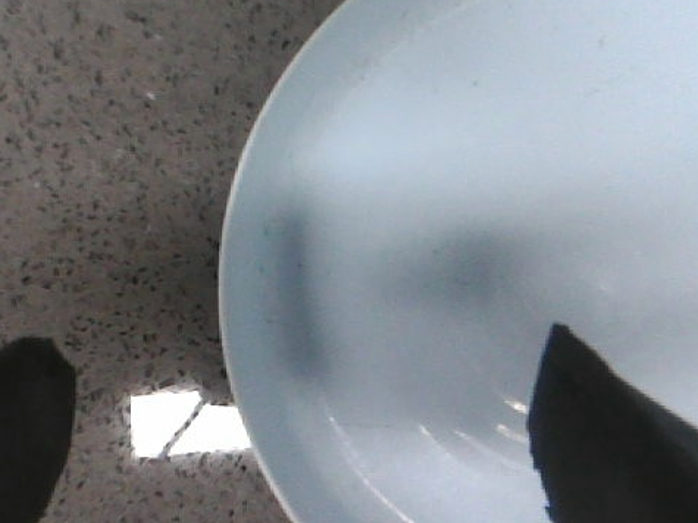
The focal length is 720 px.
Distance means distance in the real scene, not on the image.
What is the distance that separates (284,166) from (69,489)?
0.336 feet

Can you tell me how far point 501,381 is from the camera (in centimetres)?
18.6

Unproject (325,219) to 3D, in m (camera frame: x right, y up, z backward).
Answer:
(-0.006, 0.011, -0.186)

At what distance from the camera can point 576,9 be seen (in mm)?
183

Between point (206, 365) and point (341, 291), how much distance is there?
0.040m

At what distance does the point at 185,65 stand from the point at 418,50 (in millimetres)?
61

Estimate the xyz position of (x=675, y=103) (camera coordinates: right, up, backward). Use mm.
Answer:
(81, 39, -185)

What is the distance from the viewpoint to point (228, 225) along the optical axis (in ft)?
0.541

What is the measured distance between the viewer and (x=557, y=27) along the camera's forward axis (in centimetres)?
18.4

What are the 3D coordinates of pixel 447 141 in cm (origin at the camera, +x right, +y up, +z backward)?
(2.5, 3.1, -18.5)

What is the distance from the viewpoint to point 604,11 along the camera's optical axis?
0.183 m

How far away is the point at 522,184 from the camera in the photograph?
0.185m

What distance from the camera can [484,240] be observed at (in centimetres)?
18.6

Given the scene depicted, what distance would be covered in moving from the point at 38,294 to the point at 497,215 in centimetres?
12.2

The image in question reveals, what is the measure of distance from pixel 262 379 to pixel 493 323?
0.196 ft

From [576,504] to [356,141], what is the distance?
0.109 metres

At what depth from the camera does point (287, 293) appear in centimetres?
18.6

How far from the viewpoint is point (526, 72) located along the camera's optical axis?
7.28 inches
